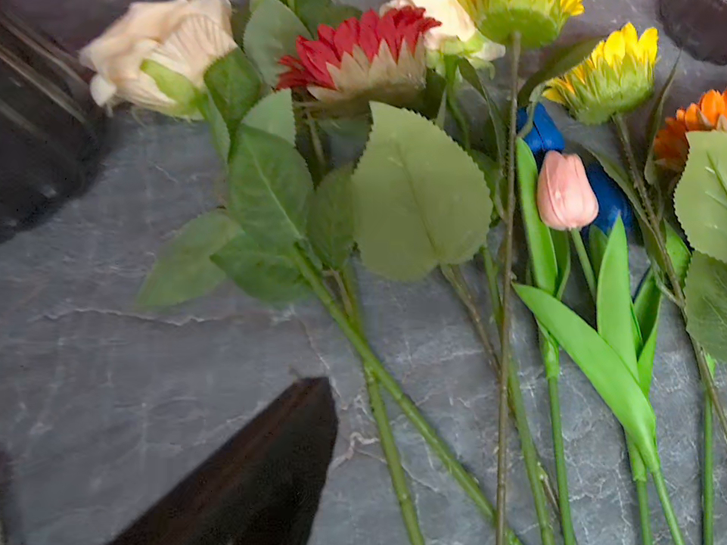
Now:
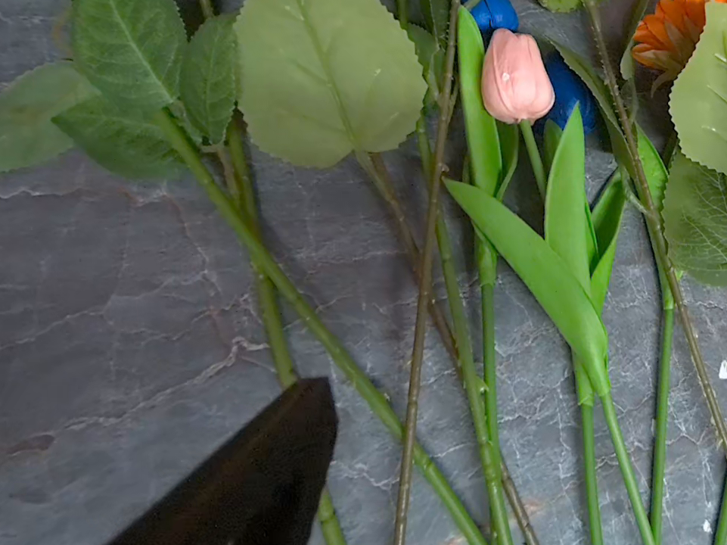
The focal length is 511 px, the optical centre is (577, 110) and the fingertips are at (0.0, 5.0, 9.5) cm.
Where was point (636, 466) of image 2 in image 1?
[689, 540]
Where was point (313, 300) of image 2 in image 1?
[411, 398]
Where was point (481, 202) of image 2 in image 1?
[544, 302]
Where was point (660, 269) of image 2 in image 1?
[696, 353]
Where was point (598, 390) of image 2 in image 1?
[649, 467]
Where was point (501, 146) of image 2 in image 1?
[555, 250]
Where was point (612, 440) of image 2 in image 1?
[665, 515]
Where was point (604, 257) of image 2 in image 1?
[647, 345]
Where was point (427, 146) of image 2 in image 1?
[491, 251]
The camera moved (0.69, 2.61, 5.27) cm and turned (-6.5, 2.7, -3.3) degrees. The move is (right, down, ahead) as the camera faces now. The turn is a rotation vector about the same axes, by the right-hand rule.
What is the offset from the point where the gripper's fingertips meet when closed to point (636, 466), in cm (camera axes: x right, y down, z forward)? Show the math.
Same point in image 1: (689, 540)
Lens distortion: small, but non-square pixels can throw off triangulation
Depth by eye ≈ 23.3 cm
Right of the camera ≈ 2.7 cm
Down from the camera ≈ 15.2 cm
From the fingertips = (right, down, depth) − fingertips = (2.7, 15.2, 23.3) − (0.0, 5.0, 9.5) = (2.7, 10.2, 13.8) cm
Would the fingertips close on that exact spot? no
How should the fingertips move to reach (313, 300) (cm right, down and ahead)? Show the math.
Same point in image 1: (411, 398)
Lens distortion: small
Without the rotation = (411, 398) rotated by (6.5, -2.7, 3.3) degrees = (380, 320)
Shift in x = 380 − 313 = 67 px
Pixels from centre = 380 − 577 = -197 px
Depth = (focal length × move right − pixels from centre × move ahead) ÷ shift = (511 × 0.69 − (-197) × 5.27) ÷ 67 = (352.59 − (-1038.19)) ÷ 67 = 1390.78 ÷ 67 = 20.8 cm
Right of the camera ≈ -10.8 cm
Down from the camera ≈ 7.2 cm
From the fingertips = (right, down, depth) − fingertips = (-10.8, 7.2, 20.8) − (0.0, 5.0, 9.5) = (-10.8, 2.2, 11.3) cm
Would the fingertips close on that exact spot? no
